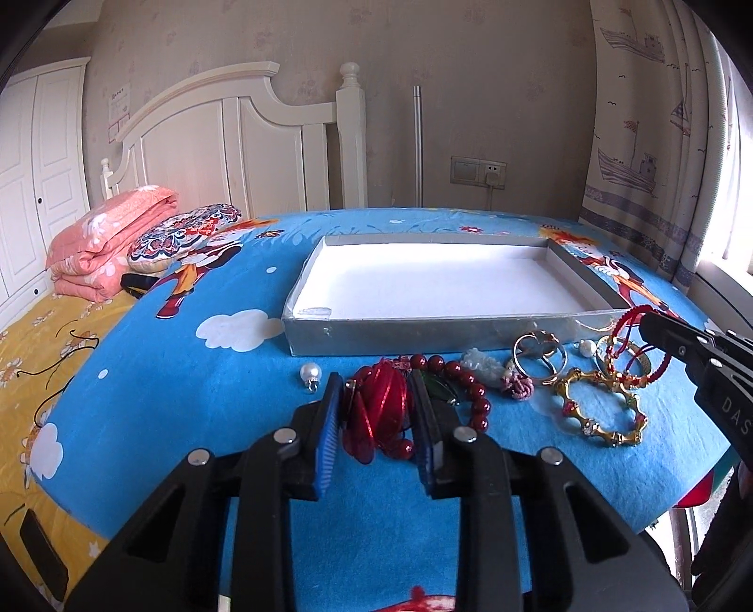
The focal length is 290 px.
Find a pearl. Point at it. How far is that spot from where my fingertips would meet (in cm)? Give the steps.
Where the fingertips would meet: pixel (374, 385), depth ≈ 13.1 cm
Pearl: pixel (310, 371), depth ≈ 17.6 cm
Forward = object depth - fingertip depth = 17.6 - 13.1 = 4.5 cm
Right of the fingertips ≈ -4.1 cm
Down from the fingertips ≈ 0.4 cm
Distance = √(forward² + right² + down²) = √(4.5² + (-4.1)² + 0.4²) = 6.1 cm
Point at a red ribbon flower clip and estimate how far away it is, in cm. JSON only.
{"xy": [376, 408], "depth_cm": 9.6}
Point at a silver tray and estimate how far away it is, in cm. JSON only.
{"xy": [423, 330], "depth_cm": 18.8}
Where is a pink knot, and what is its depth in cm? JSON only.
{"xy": [518, 388], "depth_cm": 15.5}
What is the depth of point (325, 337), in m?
0.191
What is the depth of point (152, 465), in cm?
11.6
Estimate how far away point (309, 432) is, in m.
0.080
